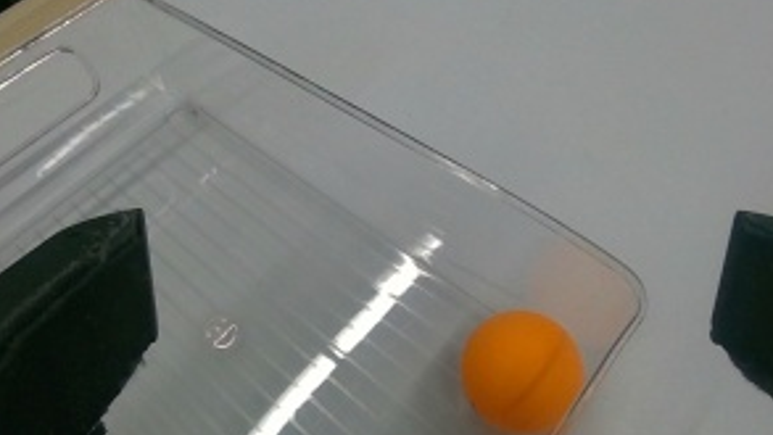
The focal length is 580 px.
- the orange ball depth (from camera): 7.1 inches.
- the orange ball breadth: 1.5 inches.
